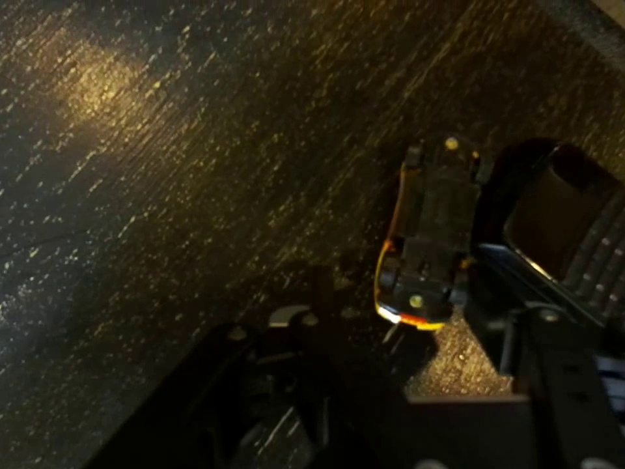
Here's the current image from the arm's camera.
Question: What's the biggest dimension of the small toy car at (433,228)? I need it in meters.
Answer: 0.071 meters

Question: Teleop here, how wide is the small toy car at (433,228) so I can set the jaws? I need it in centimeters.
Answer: 2.8 centimeters

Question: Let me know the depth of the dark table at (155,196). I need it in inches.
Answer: 6.6 inches

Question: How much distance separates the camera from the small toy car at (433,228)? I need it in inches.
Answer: 6.7 inches

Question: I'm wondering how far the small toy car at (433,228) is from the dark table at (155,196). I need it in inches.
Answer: 3.9 inches

